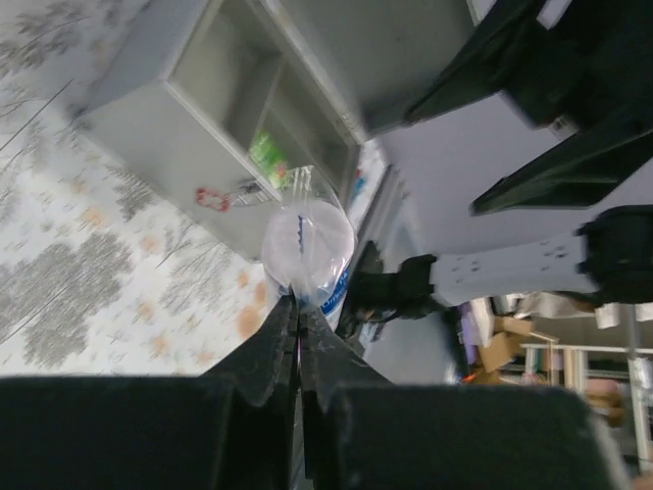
Q: In this photo, does pixel [63, 347] lie less than 800 millimetres from the point the shot was taken from? Yes or no?
A: Yes
Q: What's the straight distance from pixel [63, 347] over to pixel [451, 286] in mm? A rough figure will do. Say it as you would aloud.
A: Four hundred seventy-one millimetres
Q: Could you check if pixel [328, 337] is closer to the camera than 70 millimetres? Yes or no?
A: No
